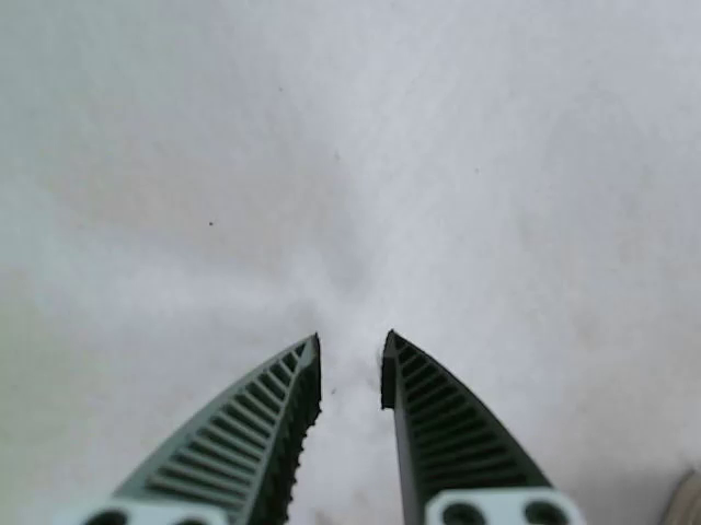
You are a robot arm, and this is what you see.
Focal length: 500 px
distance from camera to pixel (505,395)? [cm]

The depth is 17.3 cm.

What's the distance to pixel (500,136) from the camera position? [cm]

It's about 14.9 cm away.

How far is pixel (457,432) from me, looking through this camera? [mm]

That's 94 mm.

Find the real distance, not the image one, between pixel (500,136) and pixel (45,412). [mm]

They're about 171 mm apart.

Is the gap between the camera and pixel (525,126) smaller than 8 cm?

No.

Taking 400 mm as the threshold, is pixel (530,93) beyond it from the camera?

No.

